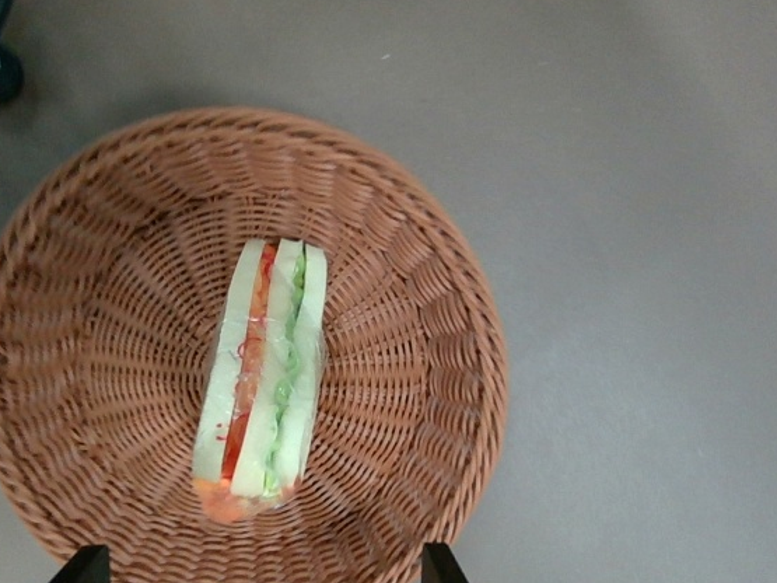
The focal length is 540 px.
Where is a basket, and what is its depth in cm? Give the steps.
Position in the image: (59, 341)
Edges: (51, 552), (423, 192)
Size in the image = √((423 - 51)² + (552 - 192)²) = 518 px
Physical size ≈ 28.4 cm
Depth = focal length · physical size / size in the image = 540 · 28.4 / 518 = 29.6 cm
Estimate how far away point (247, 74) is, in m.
0.320
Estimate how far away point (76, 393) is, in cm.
33.1
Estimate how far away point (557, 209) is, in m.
0.331
